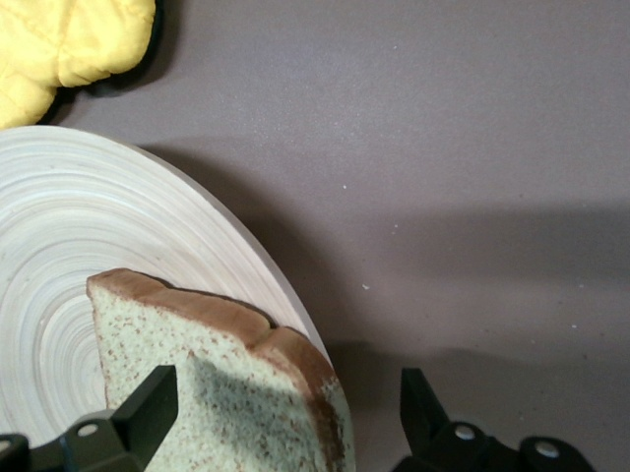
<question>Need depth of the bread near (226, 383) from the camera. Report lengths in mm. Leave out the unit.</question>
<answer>138</answer>
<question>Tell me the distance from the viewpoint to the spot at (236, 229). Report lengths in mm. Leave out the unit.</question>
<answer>142</answer>
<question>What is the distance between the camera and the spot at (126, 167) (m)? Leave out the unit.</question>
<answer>0.157</answer>
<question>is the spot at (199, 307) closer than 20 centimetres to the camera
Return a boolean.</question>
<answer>True</answer>
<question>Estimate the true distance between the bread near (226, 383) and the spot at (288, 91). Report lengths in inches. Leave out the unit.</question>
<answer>5.1</answer>
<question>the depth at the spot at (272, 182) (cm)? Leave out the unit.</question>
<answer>18.6</answer>
